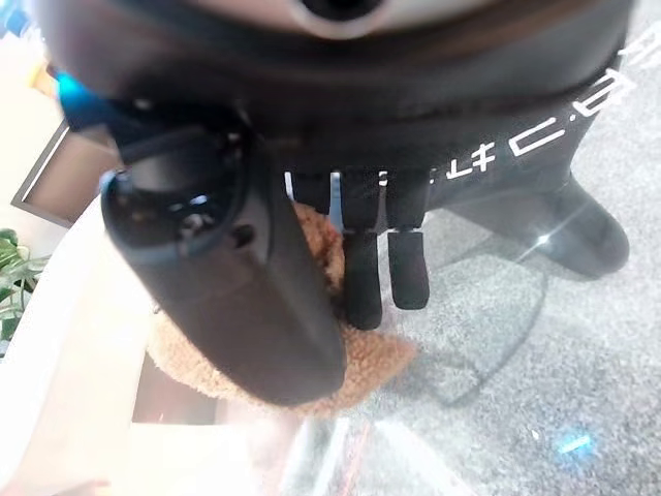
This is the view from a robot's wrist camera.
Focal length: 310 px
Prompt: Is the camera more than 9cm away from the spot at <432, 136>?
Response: no

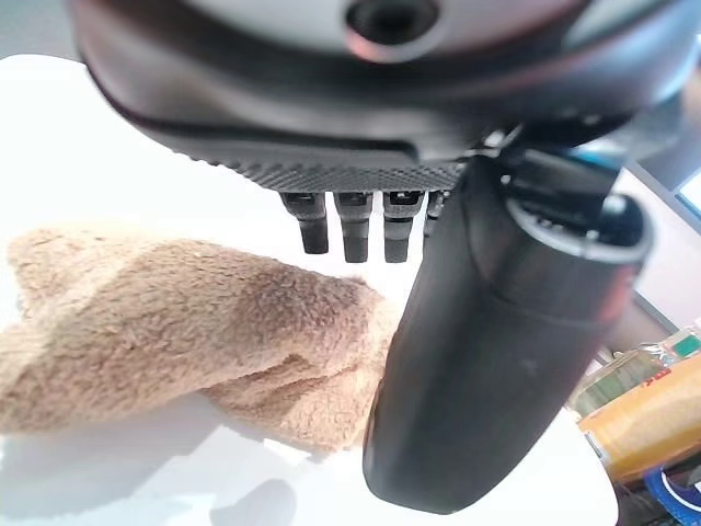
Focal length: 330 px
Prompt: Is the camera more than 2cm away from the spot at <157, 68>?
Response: yes

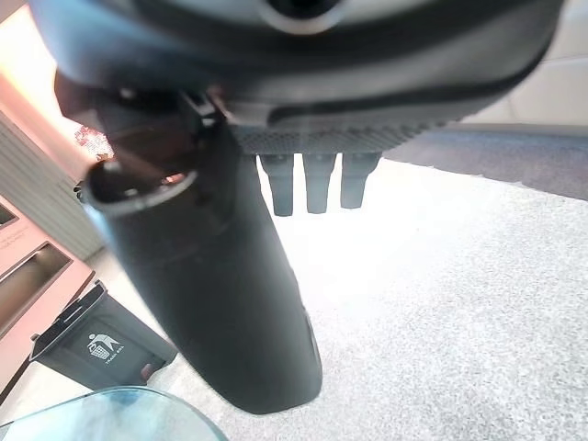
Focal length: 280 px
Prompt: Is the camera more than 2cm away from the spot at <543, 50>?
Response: yes

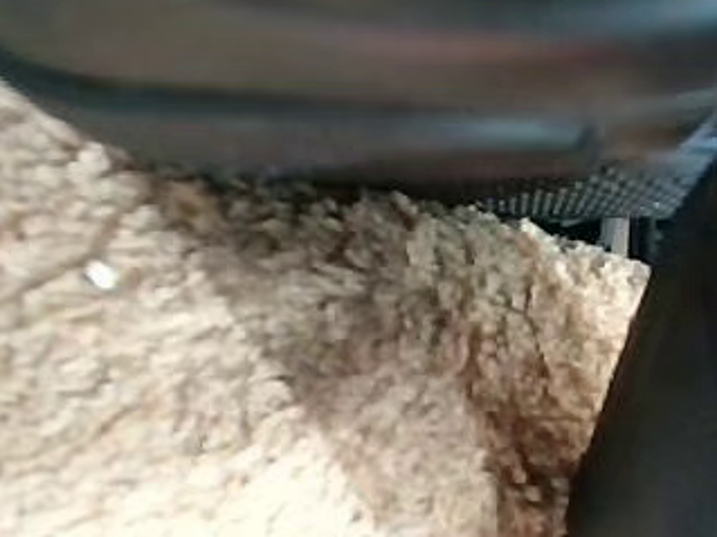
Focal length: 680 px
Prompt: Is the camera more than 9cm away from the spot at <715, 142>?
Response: no

